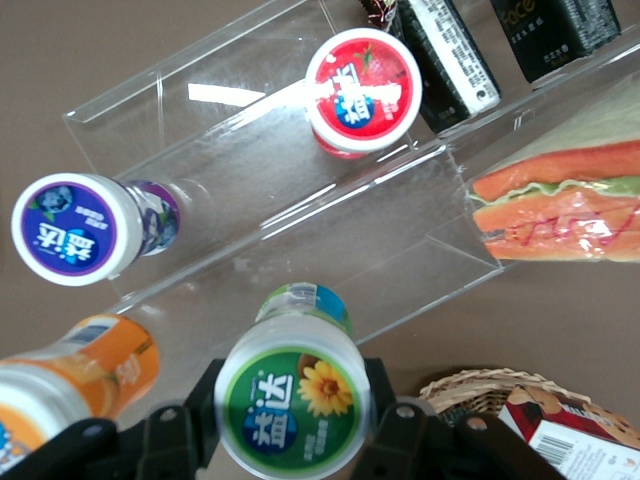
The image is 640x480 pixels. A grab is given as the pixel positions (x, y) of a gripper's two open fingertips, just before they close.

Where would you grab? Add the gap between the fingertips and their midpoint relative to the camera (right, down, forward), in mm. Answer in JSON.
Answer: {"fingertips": [[90, 156], [117, 293]], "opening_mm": 77, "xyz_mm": [-122, -8, 211]}

